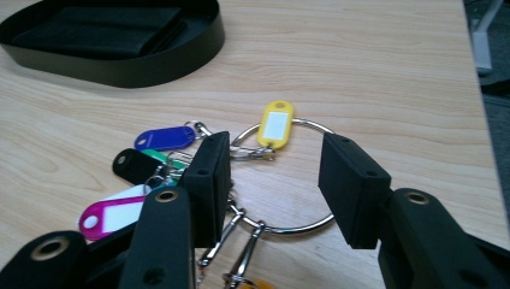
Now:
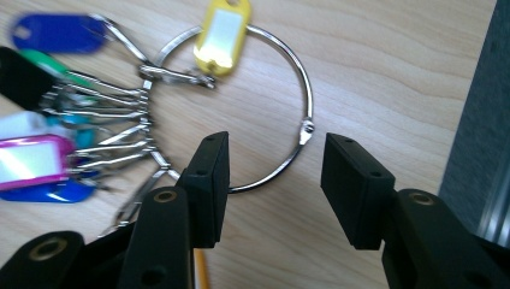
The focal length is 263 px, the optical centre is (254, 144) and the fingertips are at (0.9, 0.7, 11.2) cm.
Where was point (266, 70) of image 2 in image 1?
[310, 144]
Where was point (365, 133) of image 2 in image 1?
[407, 177]
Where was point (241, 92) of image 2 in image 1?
[293, 160]
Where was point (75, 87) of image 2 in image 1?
[174, 166]
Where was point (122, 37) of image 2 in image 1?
[207, 133]
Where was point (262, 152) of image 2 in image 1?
[318, 200]
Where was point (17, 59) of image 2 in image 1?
[137, 154]
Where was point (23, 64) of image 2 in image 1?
[141, 156]
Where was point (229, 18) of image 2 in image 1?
[279, 115]
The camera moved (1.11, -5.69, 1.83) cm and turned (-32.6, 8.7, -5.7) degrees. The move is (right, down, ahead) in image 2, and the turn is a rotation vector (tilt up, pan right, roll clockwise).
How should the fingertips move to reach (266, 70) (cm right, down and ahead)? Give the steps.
Same point in image 1: (310, 144)
Lens distortion: small
Corrected for the turn = (310, 144) rotated by (32.6, -8.7, 5.7) degrees = (282, -17)
Shift in y = -17 - 70 = -87 px
Pixels from centre = -17 - 144 = -161 px
Depth = (focal length * move down - pixels from centre * move ahead) / shift = (263 * (-5.69) - (-161) * 1.83) / (-87) = (-1496.47 - (-294.63)) / (-87) = -1201.84 / (-87) = 13.8 cm
Right of the camera = (x - centre x) * depth / focal length = (266 - 254) * 13.8 / 263 = 0.6 cm
Down from the camera = (y - centre y) * depth / focal length = (70 - 144) * 13.8 / 263 = -3.9 cm
Offset = (right, down, depth) - fingertips = (0.6, -3.9, 13.8) - (0.9, 0.7, 11.2) = (-0.3, -4.6, 2.6) cm
Between the fingers? no
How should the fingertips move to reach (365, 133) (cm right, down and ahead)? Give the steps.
Same point in image 1: (407, 177)
Lens distortion: small
Corrected for the turn = (407, 177) rotated by (32.6, -8.7, 5.7) degrees = (370, 36)
Shift in y = 36 - 133 = -97 px
Pixels from centre = 36 - 144 = -108 px
Depth = (focal length * move down - pixels from centre * move ahead) / shift = (263 * (-5.69) - (-108) * 1.83) / (-97) = (-1496.47 - (-197.64)) / (-97) = -1298.83 / (-97) = 13.4 cm
Right of the camera = (x - centre x) * depth / focal length = (365 - 254) * 13.4 / 263 = 5.7 cm
Down from the camera = (y - centre y) * depth / focal length = (133 - 144) * 13.4 / 263 = -0.6 cm
Offset = (right, down, depth) - fingertips = (5.7, -0.6, 13.4) - (0.9, 0.7, 11.2) = (4.8, -1.3, 2.2) cm
Between the fingers? no
